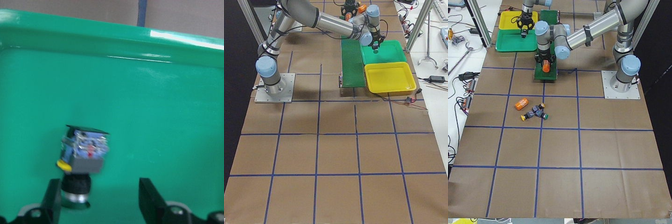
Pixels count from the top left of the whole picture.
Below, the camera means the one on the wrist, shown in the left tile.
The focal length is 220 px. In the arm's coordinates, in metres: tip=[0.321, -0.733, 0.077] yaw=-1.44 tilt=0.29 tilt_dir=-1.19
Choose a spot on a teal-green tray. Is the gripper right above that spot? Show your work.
Teal-green tray: at (176, 93)
Where the gripper would land: (87, 177)
Error right in the picture ≈ 0.119 m
Error up in the picture ≈ 0.076 m
Picture right, in the arm's axes = (cos(yaw), sin(yaw)) = (cos(-1.44), sin(-1.44)) = (0.130, -0.991)
Picture up, in the arm's axes = (-sin(yaw), cos(yaw)) = (0.991, 0.130)
Move = error right · picture right + error up · picture up = 0.119 · (0.130, -0.991) + 0.076 · (0.991, 0.130) = (0.091, -0.108) m
Goal = tip + move = (0.321, -0.733) + (0.091, -0.108) = (0.412, -0.841) m
Distance to move = √(0.091² + (-0.108)²) = 0.141 m
Lined up (within 0.02 m)? 0.141 ≥ 0.02, so no
